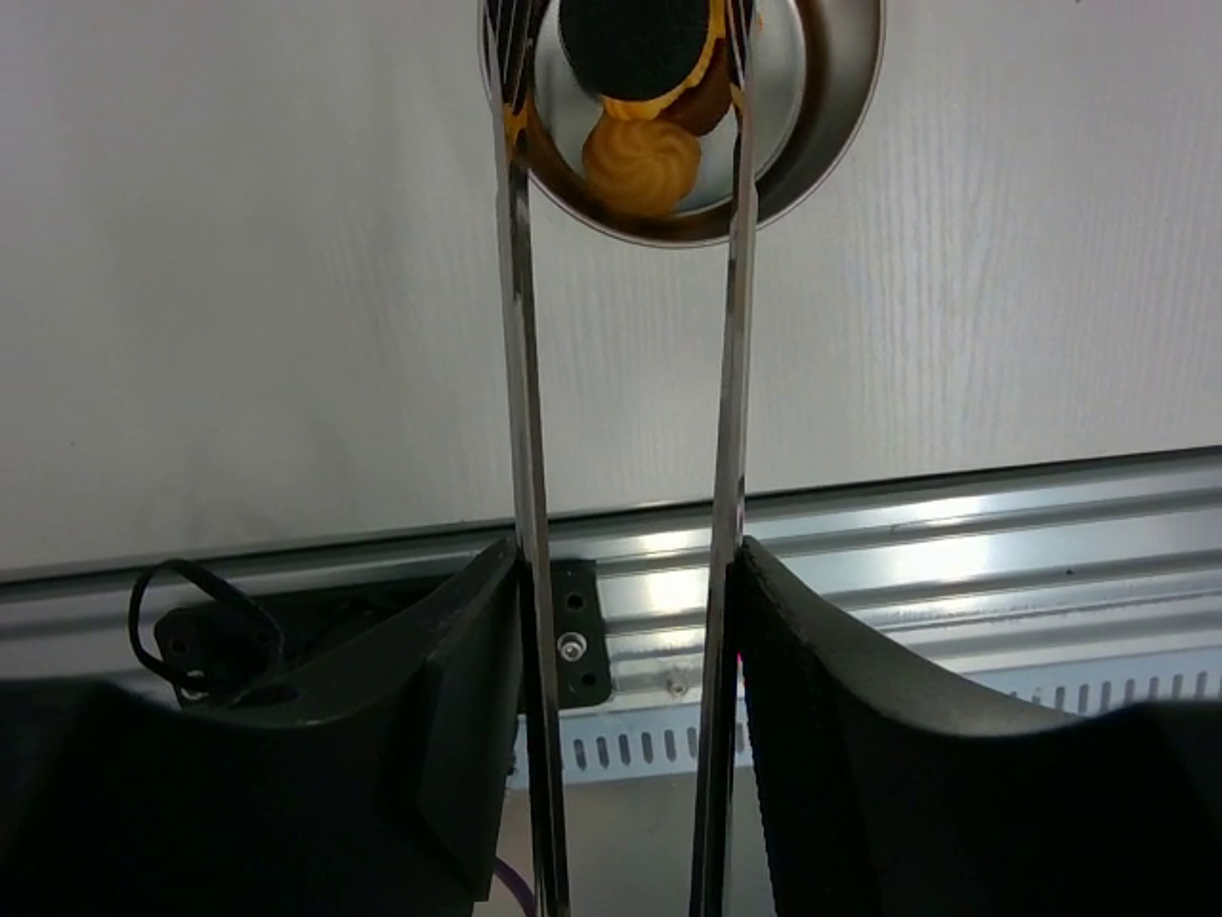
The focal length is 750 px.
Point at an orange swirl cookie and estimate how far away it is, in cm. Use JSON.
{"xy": [640, 167], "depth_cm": 25.9}
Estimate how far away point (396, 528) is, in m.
0.323
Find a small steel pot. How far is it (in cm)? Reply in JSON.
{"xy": [825, 106], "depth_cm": 25.0}
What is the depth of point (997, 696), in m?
0.074
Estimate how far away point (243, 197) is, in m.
0.280
